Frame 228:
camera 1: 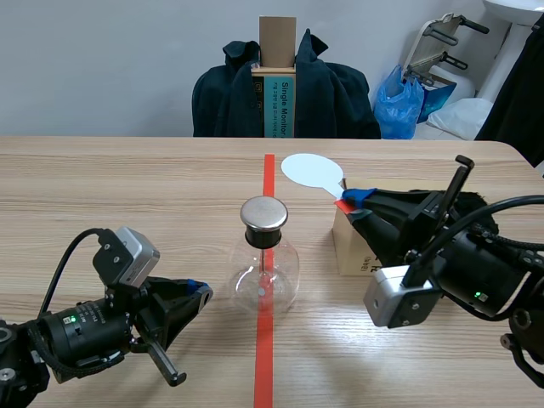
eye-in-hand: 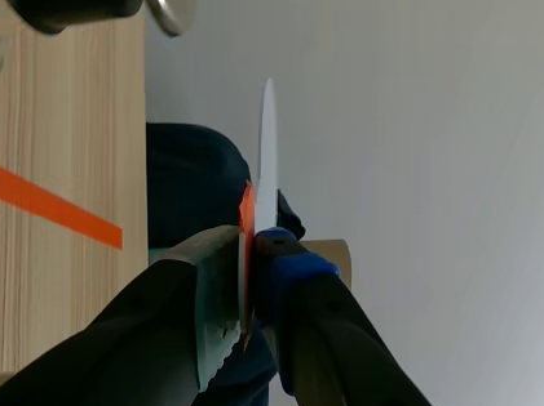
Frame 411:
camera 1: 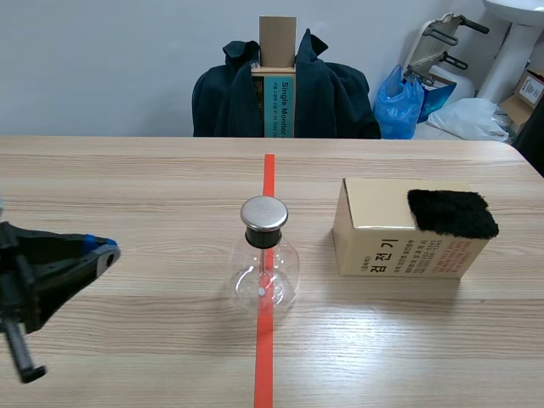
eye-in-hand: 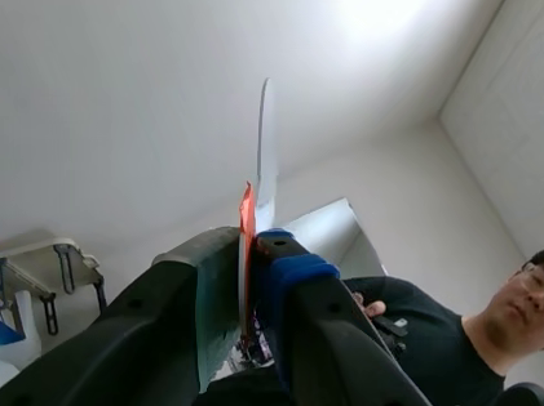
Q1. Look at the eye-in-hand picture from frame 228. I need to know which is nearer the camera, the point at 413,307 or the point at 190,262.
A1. The point at 190,262 is the nearer one.

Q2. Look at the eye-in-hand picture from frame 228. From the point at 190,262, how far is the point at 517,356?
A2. Straight line: 134.5 centimetres.

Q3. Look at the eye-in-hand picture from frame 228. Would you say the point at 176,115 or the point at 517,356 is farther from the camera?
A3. It would be the point at 517,356.

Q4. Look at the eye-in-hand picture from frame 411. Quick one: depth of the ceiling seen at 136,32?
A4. Estimated at 136.2 centimetres.

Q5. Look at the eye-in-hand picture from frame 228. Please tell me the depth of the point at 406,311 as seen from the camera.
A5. Around 115.7 centimetres.

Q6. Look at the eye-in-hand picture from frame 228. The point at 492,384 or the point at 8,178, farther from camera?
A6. The point at 492,384, it's more distant.

